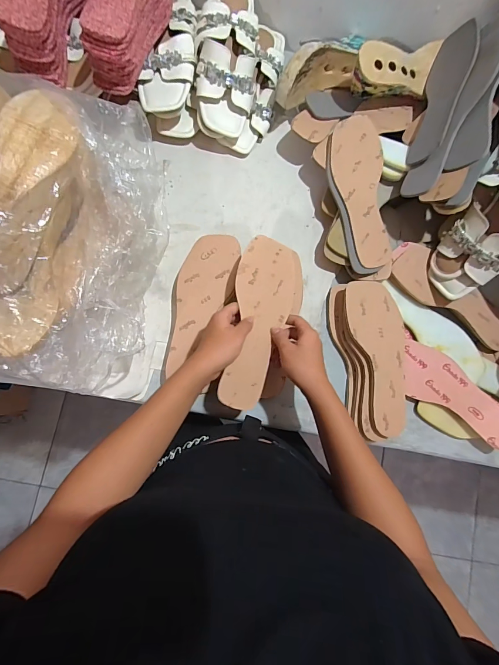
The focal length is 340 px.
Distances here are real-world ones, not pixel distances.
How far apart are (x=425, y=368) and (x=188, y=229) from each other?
1.488 feet

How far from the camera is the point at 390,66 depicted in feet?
1.755

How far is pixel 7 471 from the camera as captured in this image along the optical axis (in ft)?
3.912

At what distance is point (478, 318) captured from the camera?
0.573m

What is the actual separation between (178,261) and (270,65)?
37.9cm

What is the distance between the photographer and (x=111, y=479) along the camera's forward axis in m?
0.343

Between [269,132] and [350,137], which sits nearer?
[350,137]

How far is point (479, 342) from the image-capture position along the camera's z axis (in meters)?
0.582

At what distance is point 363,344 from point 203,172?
398 millimetres

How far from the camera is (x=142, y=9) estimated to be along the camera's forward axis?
0.460 m

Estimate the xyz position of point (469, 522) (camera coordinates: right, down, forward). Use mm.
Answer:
(860, 743, 1316)

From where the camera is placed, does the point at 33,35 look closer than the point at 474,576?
Yes

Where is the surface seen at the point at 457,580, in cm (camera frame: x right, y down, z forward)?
(78.9, 94.2, 127.9)

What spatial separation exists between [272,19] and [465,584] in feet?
6.021

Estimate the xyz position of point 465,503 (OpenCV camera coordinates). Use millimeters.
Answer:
(860, 680, 1341)

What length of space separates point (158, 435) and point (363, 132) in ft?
1.818

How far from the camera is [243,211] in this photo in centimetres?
58.6

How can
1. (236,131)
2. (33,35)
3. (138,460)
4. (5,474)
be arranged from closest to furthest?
(138,460), (33,35), (236,131), (5,474)

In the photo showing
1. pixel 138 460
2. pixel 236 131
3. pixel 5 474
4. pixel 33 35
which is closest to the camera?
pixel 138 460

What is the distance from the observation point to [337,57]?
1.836 feet

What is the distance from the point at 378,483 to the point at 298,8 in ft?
2.519

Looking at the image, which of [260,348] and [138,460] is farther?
[260,348]

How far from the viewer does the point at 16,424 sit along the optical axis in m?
1.214
